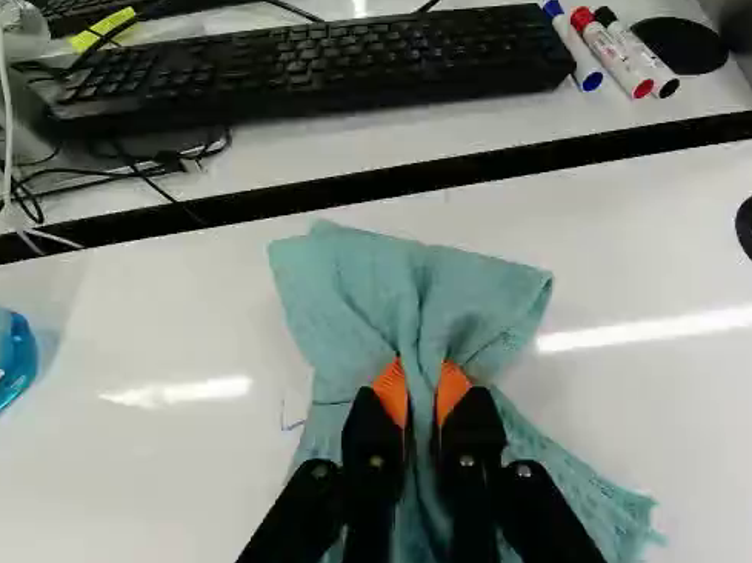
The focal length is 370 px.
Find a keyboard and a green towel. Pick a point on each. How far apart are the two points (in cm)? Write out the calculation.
Keyboard: at (491, 51), depth ≈ 29.9 cm
Green towel: at (368, 297), depth ≈ 18.1 cm
Gap in the image plane ≈ 22.5 cm
Depth gap = 29.9 − 18.1 = 11.8 cm
Straight-line distance = √(gap in the image plane² + depth gap²) = √(22.5² + 11.8²) = 25.4 cm
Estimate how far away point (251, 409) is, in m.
0.214
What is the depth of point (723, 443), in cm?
18.9
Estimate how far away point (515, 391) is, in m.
0.208
